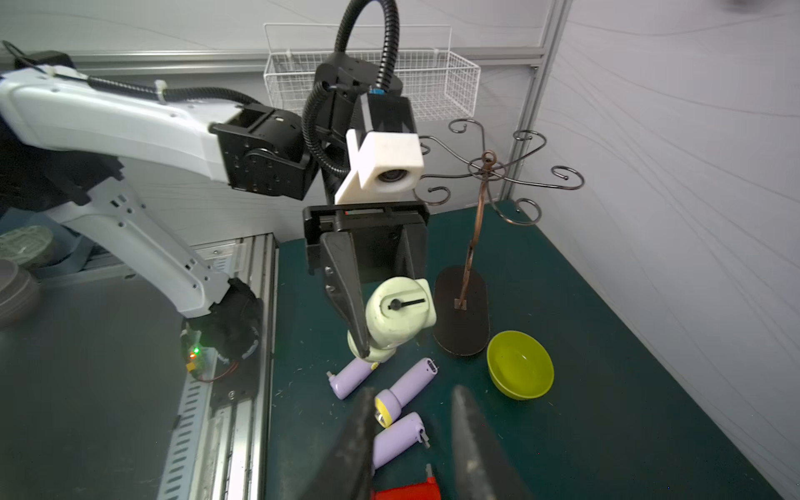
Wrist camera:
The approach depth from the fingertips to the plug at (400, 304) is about 3 in.
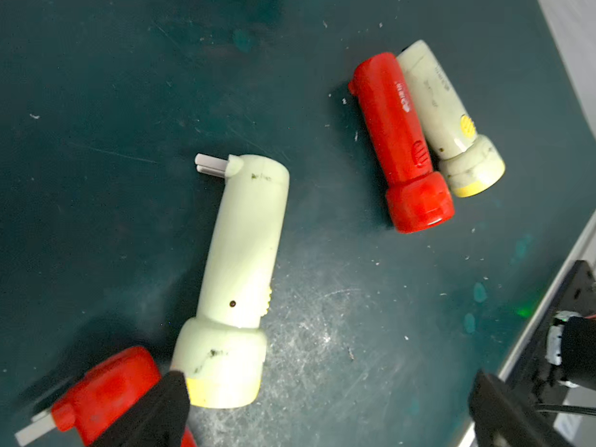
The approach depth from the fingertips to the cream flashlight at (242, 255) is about 3 in.
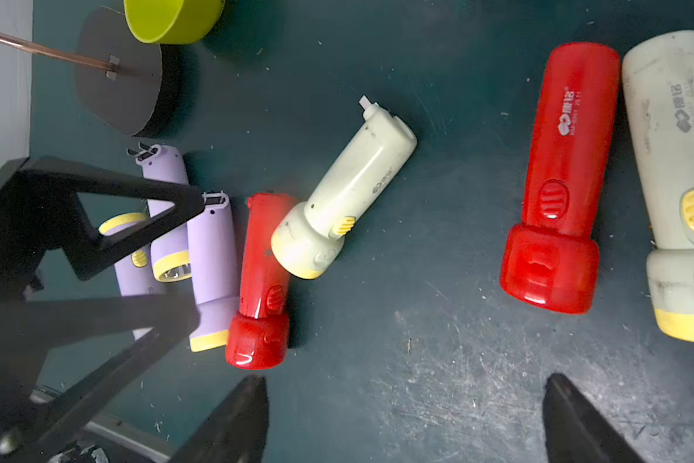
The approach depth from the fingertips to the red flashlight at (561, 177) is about 4 in.
